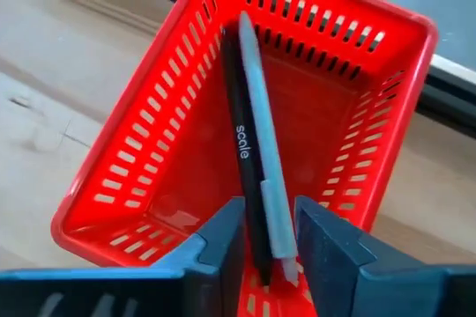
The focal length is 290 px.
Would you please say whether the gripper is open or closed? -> It is open.
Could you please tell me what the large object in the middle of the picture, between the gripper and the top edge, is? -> It is a red plastic basket with slotted sides.
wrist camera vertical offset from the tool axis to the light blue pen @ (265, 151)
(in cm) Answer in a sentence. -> It's 0.9 centimeters up.
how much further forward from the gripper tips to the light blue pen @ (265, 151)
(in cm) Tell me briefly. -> Roughly 4.1 centimeters.
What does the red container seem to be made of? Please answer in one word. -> Plastic
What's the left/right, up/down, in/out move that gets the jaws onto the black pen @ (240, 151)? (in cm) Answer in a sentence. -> It's 1.4 centimeters to the left, 0.6 centimeters up and 4.7 centimeters forward.
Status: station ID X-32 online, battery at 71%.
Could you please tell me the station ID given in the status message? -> The station ID is X-32.
